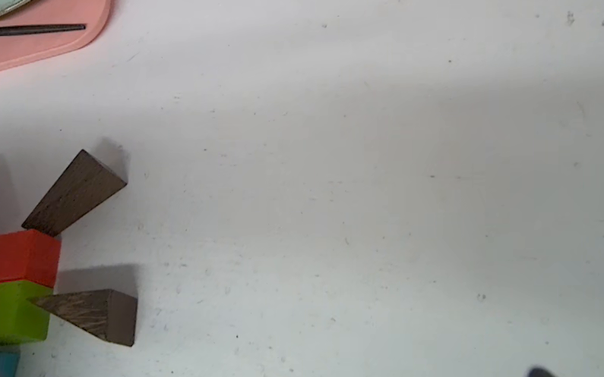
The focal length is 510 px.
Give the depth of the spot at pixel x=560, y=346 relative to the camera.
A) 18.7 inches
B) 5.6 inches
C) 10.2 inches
C)
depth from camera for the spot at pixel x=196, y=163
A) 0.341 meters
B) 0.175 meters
A)
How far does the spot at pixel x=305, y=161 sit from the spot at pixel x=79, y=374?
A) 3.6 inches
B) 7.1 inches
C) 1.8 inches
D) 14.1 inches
B)
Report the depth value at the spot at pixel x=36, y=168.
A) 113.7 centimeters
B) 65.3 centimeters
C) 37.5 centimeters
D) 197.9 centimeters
C)
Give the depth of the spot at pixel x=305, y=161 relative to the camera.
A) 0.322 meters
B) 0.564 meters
A)
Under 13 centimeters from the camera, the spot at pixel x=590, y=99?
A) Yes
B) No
B)
